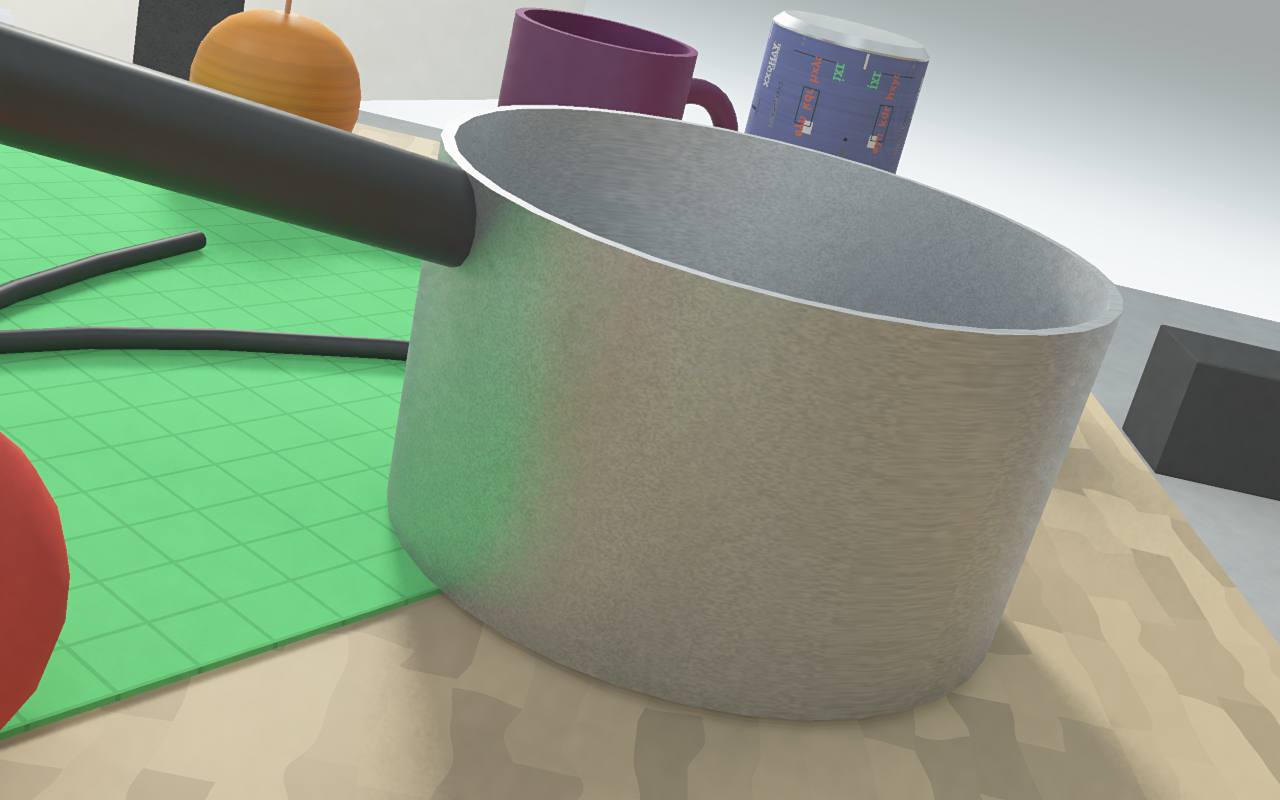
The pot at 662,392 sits 30.1 centimeters from the camera.
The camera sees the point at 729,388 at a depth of 29.7 centimeters.
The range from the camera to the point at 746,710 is 32.6 centimeters.
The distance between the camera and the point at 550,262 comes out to 30.6 centimeters.
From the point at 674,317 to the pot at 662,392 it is 1.6 centimeters.
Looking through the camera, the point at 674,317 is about 29.5 centimeters away.
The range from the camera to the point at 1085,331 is 31.9 centimeters.
